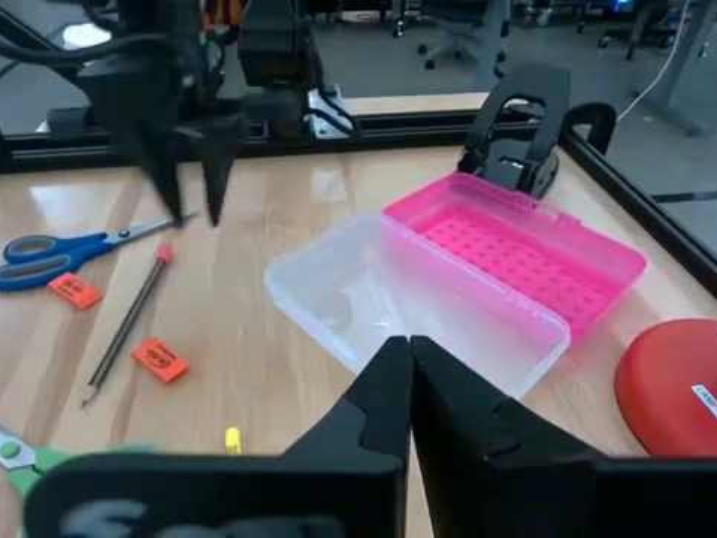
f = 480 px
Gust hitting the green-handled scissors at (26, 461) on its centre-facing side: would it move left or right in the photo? left
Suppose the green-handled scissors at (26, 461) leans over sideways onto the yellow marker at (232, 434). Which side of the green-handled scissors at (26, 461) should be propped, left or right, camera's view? right
